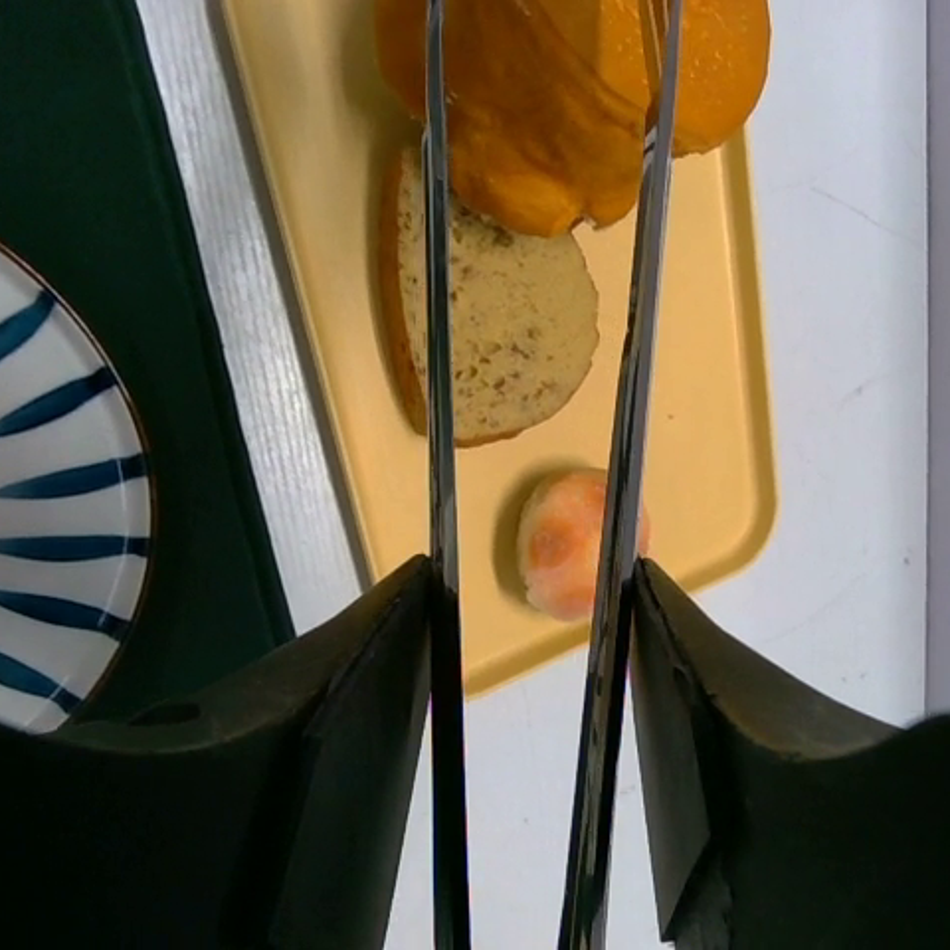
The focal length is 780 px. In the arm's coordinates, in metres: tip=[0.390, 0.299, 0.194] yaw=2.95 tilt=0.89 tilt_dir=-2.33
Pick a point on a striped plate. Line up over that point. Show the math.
Striped plate: at (30, 622)
Going straight down, the gripper lands at: (292, 463)
Gap right in the picture ≈ -0.086 m
Gap up in the picture ≈ -0.043 m
Picture right, in the arm's axes = (cos(yaw), sin(yaw)) = (cos(2.95), sin(2.95)) = (-0.982, 0.190)
Picture up, in the arm's axes = (-sin(yaw), cos(yaw)) = (-0.190, -0.982)
Move = gap right × picture right + gap up × picture up = -0.086 × (-0.982, 0.190) + (-0.043) × (-0.190, -0.982) = (0.093, 0.026) m
Target = tip + move = (0.390, 0.299) + (0.093, 0.026) = (0.483, 0.325) m
Distance to move = √(0.093² + 0.026²) = 0.097 m
Lined up before moving (within 0.02 m)? 0.097 ≥ 0.02, so no
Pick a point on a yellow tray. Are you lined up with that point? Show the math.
Yellow tray: at (329, 123)
Going straight down, the gripper lands at: (292, 463)
Gap right in the picture ≈ 0.016 m
Gap up in the picture ≈ 0.121 m
Picture right, in the arm's axes = (cos(yaw), sin(yaw)) = (cos(2.95), sin(2.95)) = (-0.982, 0.190)
Picture up, in the arm's axes = (-sin(yaw), cos(yaw)) = (-0.190, -0.982)
Move = gap right × picture right + gap up × picture up = 0.016 × (-0.982, 0.190) + 0.121 × (-0.190, -0.982) = (-0.039, -0.116) m
Target = tip + move = (0.390, 0.299) + (-0.039, -0.116) = (0.351, 0.183) m
Distance to move = √((-0.039)² + (-0.116)²) = 0.122 m
Lined up (within 0.02 m)? 0.122 ≥ 0.02, so no
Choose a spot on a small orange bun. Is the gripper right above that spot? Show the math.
Small orange bun: at (561, 519)
Going straight down, the gripper lands at: (292, 463)
Gap right in the picture ≈ 0.099 m
Gap up in the picture ≈ -0.027 m
Picture right, in the arm's axes = (cos(yaw), sin(yaw)) = (cos(2.95), sin(2.95)) = (-0.982, 0.190)
Picture up, in the arm's axes = (-sin(yaw), cos(yaw)) = (-0.190, -0.982)
Move = gap right × picture right + gap up × picture up = 0.099 × (-0.982, 0.190) + (-0.027) × (-0.190, -0.982) = (-0.092, 0.045) m
Target = tip + move = (0.390, 0.299) + (-0.092, 0.045) = (0.298, 0.344) m
Distance to move = √((-0.092)² + 0.045²) = 0.102 m
Lined up (within 0.02 m)? 0.102 ≥ 0.02, so no
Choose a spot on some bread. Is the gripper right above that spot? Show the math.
Bread: at (521, 291)
Going straight down, the gripper lands at: (292, 463)
Gap right in the picture ≈ 0.081 m
Gap up in the picture ≈ 0.065 m
Picture right, in the arm's axes = (cos(yaw), sin(yaw)) = (cos(2.95), sin(2.95)) = (-0.982, 0.190)
Picture up, in the arm's axes = (-sin(yaw), cos(yaw)) = (-0.190, -0.982)
Move = gap right × picture right + gap up × picture up = 0.081 × (-0.982, 0.190) + 0.065 × (-0.190, -0.982) = (-0.092, -0.048) m
Target = tip + move = (0.390, 0.299) + (-0.092, -0.048) = (0.298, 0.251) m
Distance to move = √((-0.092)² + (-0.048)²) = 0.104 m
Lined up (within 0.02 m)? 0.104 ≥ 0.02, so no
